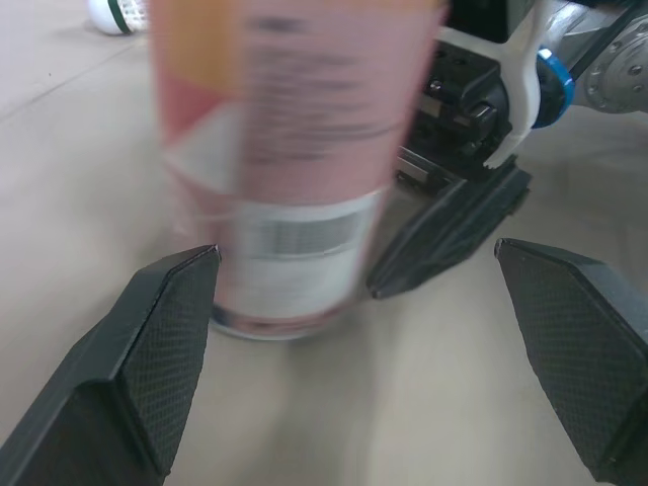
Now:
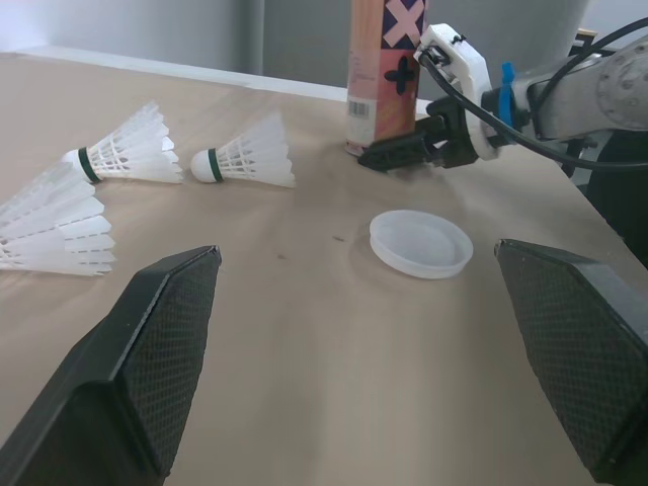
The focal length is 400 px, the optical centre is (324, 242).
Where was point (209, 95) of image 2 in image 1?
out of view
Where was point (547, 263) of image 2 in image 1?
on the gripper
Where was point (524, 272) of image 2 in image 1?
on the gripper
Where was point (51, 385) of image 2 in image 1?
on the gripper
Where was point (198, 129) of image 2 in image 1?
out of view
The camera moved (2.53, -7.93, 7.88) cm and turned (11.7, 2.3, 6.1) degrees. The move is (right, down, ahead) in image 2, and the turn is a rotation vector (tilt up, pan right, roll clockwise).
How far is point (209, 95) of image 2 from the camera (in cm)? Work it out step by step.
Match in image 1: out of view, so can't triangulate
Depth ≈ 52.4 cm
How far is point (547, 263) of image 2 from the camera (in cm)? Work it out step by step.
Match in image 1: it moves with the camera, so can't triangulate
Depth ≈ 8.0 cm
